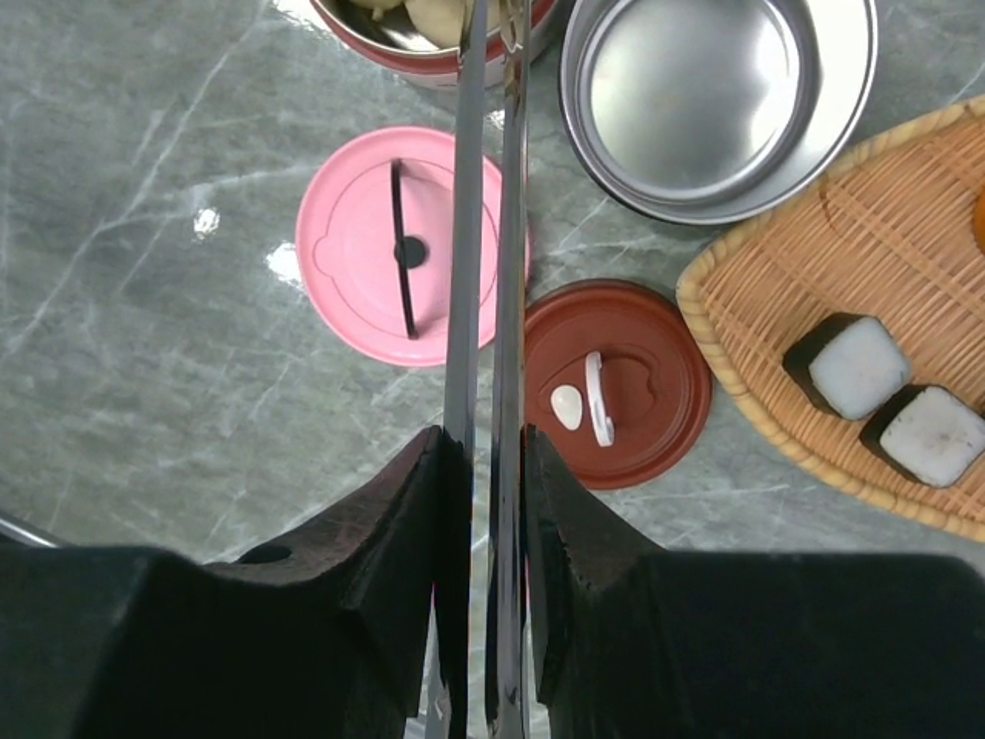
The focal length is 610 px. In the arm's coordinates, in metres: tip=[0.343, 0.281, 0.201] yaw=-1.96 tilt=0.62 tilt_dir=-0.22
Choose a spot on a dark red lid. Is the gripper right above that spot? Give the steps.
Dark red lid: pixel (654, 370)
Spot straight below the gripper: (482, 441)
Offset right in the picture ≈ 0.062 m
Offset up in the picture ≈ -0.030 m (as if seen from straight overhead; perspective puts the point's pixel above the landing spot)
Picture right, in the arm's axes = (cos(yaw), sin(yaw)) = (cos(-1.96), sin(-1.96)) = (-0.379, -0.925)
Picture up, in the arm's axes = (-sin(yaw), cos(yaw)) = (0.925, -0.379)
Move = offset right · picture right + offset up · picture up = 0.062 · (-0.379, -0.925) + (-0.030) · (0.925, -0.379) = (-0.051, -0.046) m
Goal = tip + move = (0.343, 0.281) + (-0.051, -0.046) = (0.292, 0.235) m
Length of the move = √((-0.051)² + (-0.046)²) = 0.069 m
Lined up (within 0.02 m)? 0.069 ≥ 0.02, so no
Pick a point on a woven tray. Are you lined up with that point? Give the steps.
Woven tray: pixel (878, 242)
Spot straight below the gripper: (482, 441)
Offset right in the picture ≈ 0.165 m
Offset up in the picture ≈ 0.037 m
Picture right, in the arm's axes = (cos(yaw), sin(yaw)) = (cos(-1.96), sin(-1.96)) = (-0.379, -0.925)
Picture up, in the arm's axes = (-sin(yaw), cos(yaw)) = (0.925, -0.379)
Move = offset right · picture right + offset up · picture up = 0.165 · (-0.379, -0.925) + 0.037 · (0.925, -0.379) = (-0.028, -0.167) m
Goal = tip + move = (0.343, 0.281) + (-0.028, -0.167) = (0.315, 0.114) m
Length of the move = √((-0.028)² + (-0.167)²) = 0.169 m
Lined up (within 0.02 m)? 0.169 ≥ 0.02, so no
